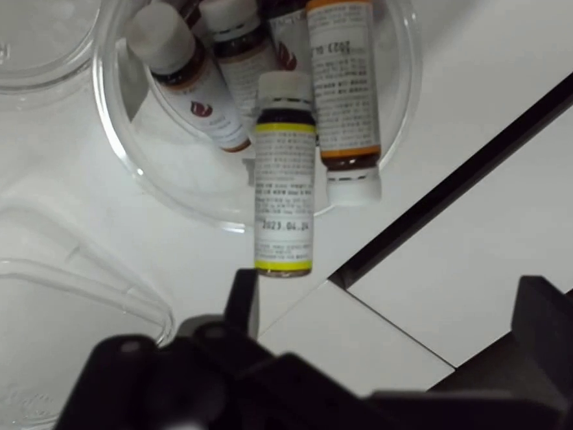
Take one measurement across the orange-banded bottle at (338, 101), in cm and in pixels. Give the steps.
Actual span ~ 2.5 cm
Opposite edges: (315, 103), (377, 99)
Span in pixels = sqrt((377 - 315)**2 + (103 - 99)**2) = 62 px
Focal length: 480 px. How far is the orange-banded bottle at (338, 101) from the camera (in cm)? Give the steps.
Distance from the camera = focal length * actual span / span in pixels = 480 * 2.5 / 62 = 19.4 cm
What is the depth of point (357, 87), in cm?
18.0
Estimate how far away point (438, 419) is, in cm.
8.9
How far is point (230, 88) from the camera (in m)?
0.21
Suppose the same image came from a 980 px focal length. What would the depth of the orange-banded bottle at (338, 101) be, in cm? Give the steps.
Distance from the camera = focal length * actual span / span in pixels = 980 * 2.5 / 62 = 39.5 cm
